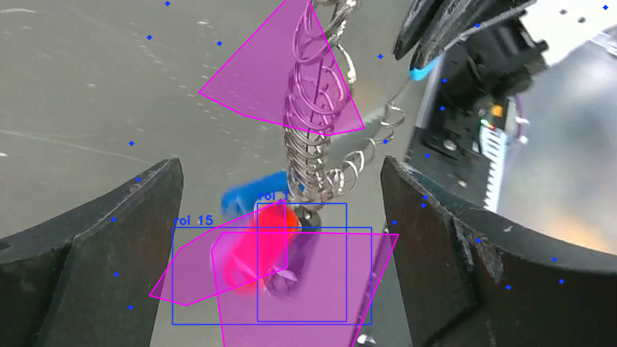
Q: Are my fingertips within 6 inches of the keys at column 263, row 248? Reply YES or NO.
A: YES.
